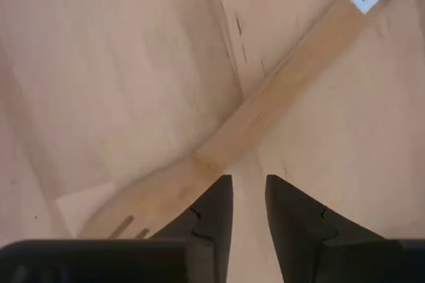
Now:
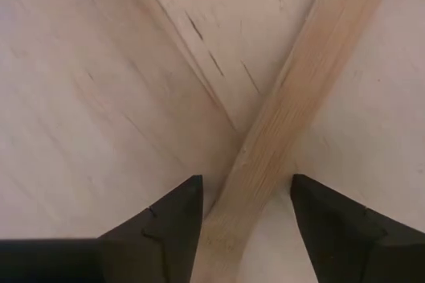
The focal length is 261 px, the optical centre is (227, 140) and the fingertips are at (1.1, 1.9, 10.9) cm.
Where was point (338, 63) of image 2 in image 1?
[314, 76]
